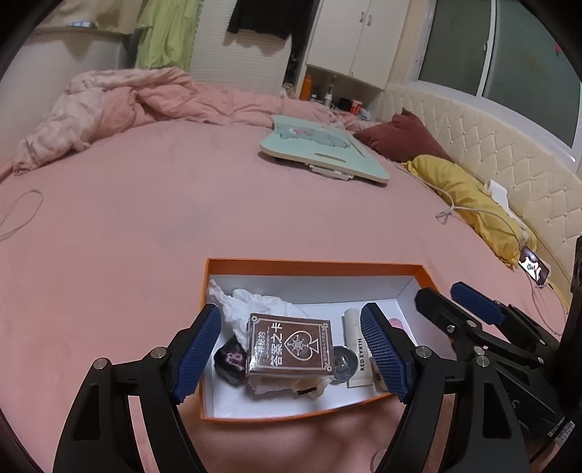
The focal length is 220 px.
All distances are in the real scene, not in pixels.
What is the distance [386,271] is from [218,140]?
0.623 meters

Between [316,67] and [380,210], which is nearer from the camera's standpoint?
[380,210]

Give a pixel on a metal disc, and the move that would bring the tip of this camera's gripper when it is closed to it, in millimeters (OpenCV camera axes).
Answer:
(342, 360), offset (46, 66, 47)

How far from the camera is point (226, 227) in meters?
0.314

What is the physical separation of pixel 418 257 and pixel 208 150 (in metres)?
0.562

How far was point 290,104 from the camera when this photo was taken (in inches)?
37.34

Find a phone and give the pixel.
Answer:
(535, 270)

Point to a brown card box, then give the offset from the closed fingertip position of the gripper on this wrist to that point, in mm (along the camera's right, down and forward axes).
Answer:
[291, 343], offset (1, 25, 0)

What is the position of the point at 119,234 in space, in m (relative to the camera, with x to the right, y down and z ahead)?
(-0.245, -0.019, 0.254)

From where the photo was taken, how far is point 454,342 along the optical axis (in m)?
0.095

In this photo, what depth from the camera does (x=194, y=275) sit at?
24.0 cm

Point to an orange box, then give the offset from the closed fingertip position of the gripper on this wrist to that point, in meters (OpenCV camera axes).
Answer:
(313, 266), offset (0.021, -0.017, 0.076)

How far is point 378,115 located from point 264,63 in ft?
3.051

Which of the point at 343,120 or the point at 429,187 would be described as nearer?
the point at 429,187

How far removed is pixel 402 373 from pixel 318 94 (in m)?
1.796

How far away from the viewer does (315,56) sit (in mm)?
1079

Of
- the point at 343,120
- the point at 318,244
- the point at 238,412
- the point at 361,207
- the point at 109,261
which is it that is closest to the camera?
the point at 238,412

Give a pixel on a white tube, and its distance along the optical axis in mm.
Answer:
[358,348], 198 mm

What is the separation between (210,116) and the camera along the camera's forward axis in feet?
2.601

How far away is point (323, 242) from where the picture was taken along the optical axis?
33.7 cm

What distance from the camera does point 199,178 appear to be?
16.25 inches

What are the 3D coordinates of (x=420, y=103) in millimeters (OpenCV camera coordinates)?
(817, -902, 1024)
